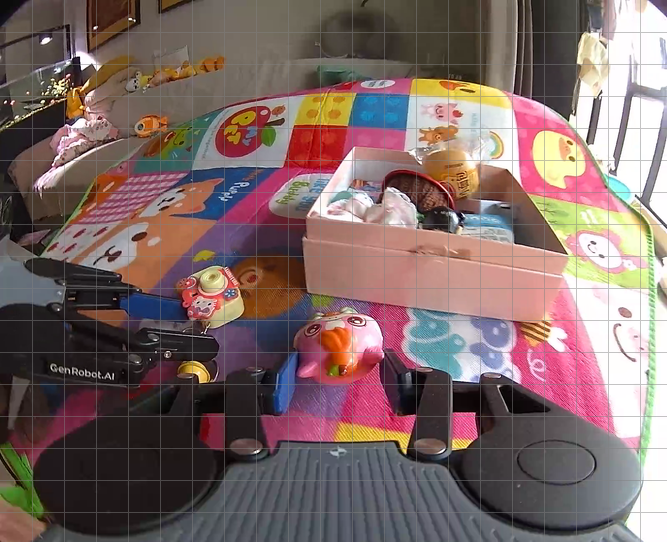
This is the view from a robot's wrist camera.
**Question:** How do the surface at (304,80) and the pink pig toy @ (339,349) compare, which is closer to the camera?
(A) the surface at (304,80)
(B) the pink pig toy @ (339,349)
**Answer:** (B)

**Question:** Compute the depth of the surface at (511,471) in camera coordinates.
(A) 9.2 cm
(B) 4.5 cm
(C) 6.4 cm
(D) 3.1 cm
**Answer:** (B)

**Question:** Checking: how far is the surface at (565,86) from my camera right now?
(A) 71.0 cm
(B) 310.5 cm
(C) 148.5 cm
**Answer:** (A)

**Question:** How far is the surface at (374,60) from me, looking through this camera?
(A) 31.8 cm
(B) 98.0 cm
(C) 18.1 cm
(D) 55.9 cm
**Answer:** (B)

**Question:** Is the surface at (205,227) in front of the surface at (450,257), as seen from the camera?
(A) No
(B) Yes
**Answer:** (A)

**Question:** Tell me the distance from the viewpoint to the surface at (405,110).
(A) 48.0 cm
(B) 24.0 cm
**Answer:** (A)

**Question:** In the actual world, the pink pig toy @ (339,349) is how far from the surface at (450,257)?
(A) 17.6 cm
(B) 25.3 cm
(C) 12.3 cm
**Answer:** (C)

